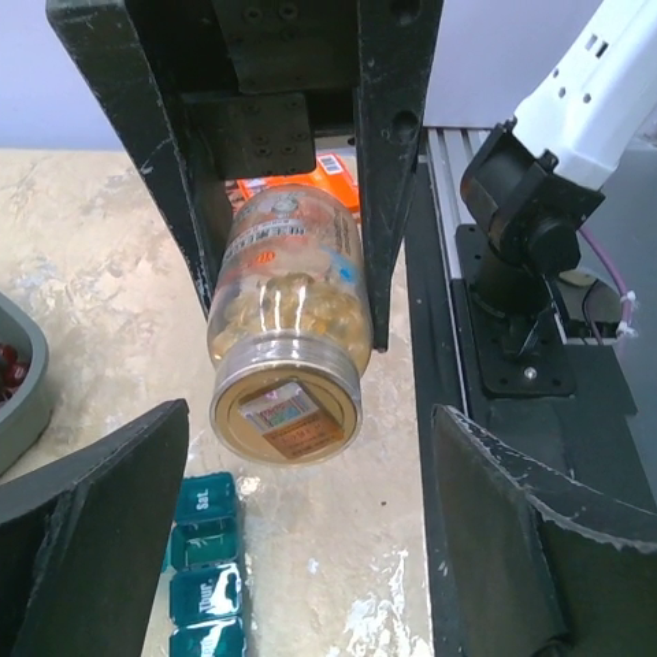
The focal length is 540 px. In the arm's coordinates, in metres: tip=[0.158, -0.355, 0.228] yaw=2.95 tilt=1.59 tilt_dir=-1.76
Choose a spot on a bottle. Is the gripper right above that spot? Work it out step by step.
Bottle: at (289, 318)
Going straight down, the gripper lands at: (309, 420)
Offset right in the picture: about -0.004 m
Offset up in the picture: about 0.016 m
Picture right, in the arm's axes = (cos(yaw), sin(yaw)) = (cos(2.95), sin(2.95)) = (-0.982, 0.190)
Picture up, in the arm's axes = (-sin(yaw), cos(yaw)) = (-0.190, -0.982)
Move = offset right * picture right + offset up * picture up = -0.004 * (-0.982, 0.190) + 0.016 * (-0.190, -0.982) = (0.001, -0.016) m
New position = tip + move = (0.158, -0.355) + (0.001, -0.016) = (0.159, -0.371) m
Length of the move = sqrt(0.001^2 + (-0.016)^2) = 0.016 m
Lined up (within 0.02 m)? 0.016 < 0.02, so yes
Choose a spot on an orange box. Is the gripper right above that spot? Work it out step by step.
Orange box: at (331, 177)
Going straight down, the gripper lands at: (309, 420)
Offset right in the picture: about 0.001 m
Offset up in the picture: about 0.412 m
Picture right, in the arm's axes = (cos(yaw), sin(yaw)) = (cos(2.95), sin(2.95)) = (-0.982, 0.190)
Picture up, in the arm's axes = (-sin(yaw), cos(yaw)) = (-0.190, -0.982)
Move = offset right * picture right + offset up * picture up = 0.001 * (-0.982, 0.190) + 0.412 * (-0.190, -0.982) = (-0.079, -0.404) m
New position = tip + move = (0.158, -0.355) + (-0.079, -0.404) = (0.079, -0.759) m
Length of the move = sqrt((-0.079)^2 + (-0.404)^2) = 0.412 m
Lined up (within 0.02 m)? 0.412 >= 0.02, so no
